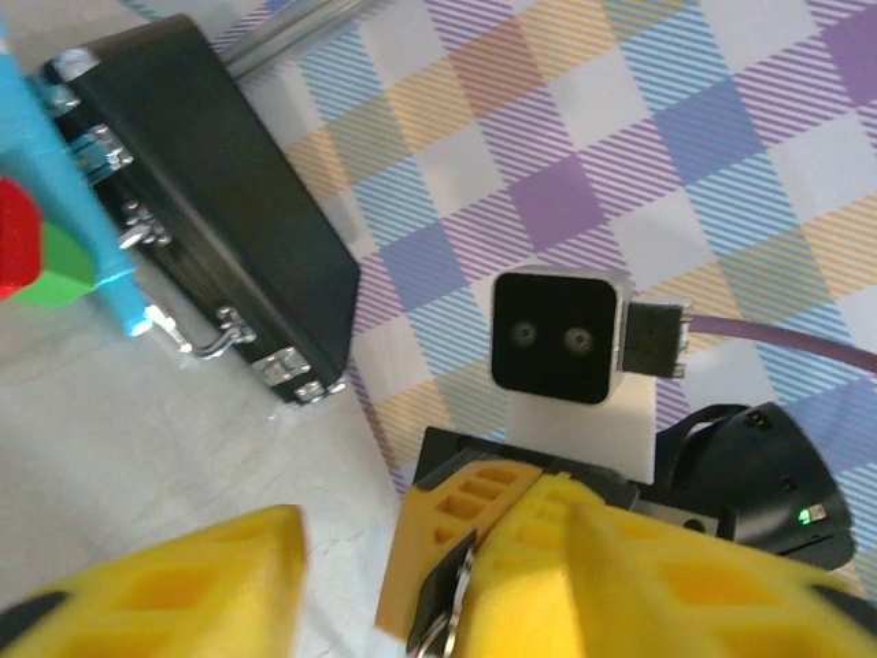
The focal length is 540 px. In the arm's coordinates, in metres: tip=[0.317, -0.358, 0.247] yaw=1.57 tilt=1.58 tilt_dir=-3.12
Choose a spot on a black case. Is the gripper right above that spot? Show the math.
Black case: at (206, 192)
Spot straight below the gripper: left of the image
Error right in the image ≈ -0.078 m, after correcting for the viewing angle (in raw pixels, the point is right of the landing spot)
Error up in the image ≈ 0.312 m
Image right, in the arm's axes = (cos(yaw), sin(yaw)) = (cos(1.57), sin(1.57)) = (0.001, 1.000)
Image up, in the arm's axes = (-sin(yaw), cos(yaw)) = (-1.000, 0.001)
Move = error right × image right + error up × image up = -0.078 × (0.001, 1.000) + 0.312 × (-1.000, 0.001) = (-0.312, -0.078) m
Goal = tip + move = (0.317, -0.358) + (-0.312, -0.078) = (0.005, -0.436) m
Length of the move = √((-0.312)² + (-0.078)²) = 0.322 m
Lined up (within 0.02 m)? 0.322 ≥ 0.02, so no
